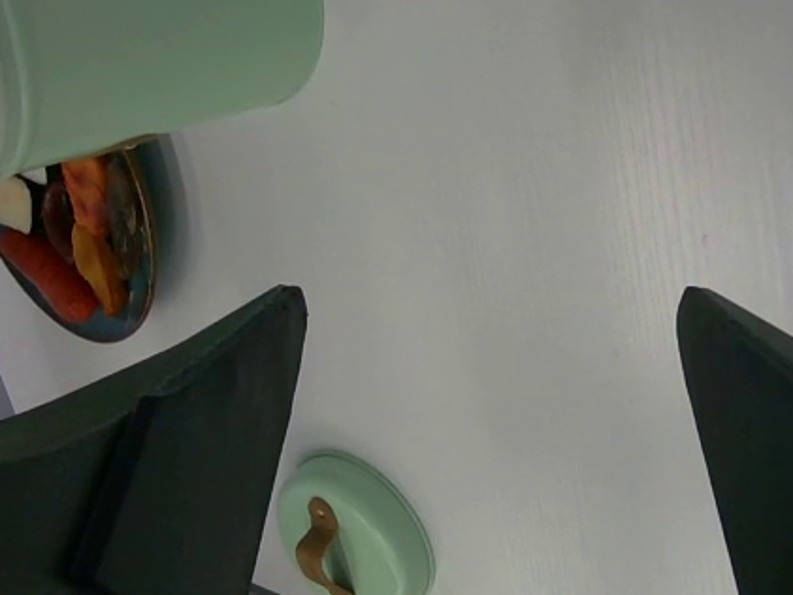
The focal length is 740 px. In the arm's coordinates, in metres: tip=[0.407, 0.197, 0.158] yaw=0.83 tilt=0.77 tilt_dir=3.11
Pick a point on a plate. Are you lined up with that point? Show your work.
Plate: pixel (132, 315)
Spot straight below the gripper: (707, 154)
Gap right in the image ≈ -0.347 m
Gap up in the image ≈ -0.142 m
Image right, in the arm's axes = (cos(yaw), sin(yaw)) = (cos(0.83), sin(0.83)) = (0.675, 0.738)
Image up, in the arm's axes = (-sin(yaw), cos(yaw)) = (-0.738, 0.675)
Move = gap right * image right + gap up * image up = -0.347 * (0.675, 0.738) + (-0.142) * (-0.738, 0.675) = (-0.129, -0.352) m
Goal = tip + move = (0.407, 0.197) + (-0.129, -0.352) = (0.278, -0.155) m
Length of the move = sqrt((-0.129)^2 + (-0.352)^2) = 0.375 m
Lined up (within 0.02 m)? 0.375 >= 0.02, so no
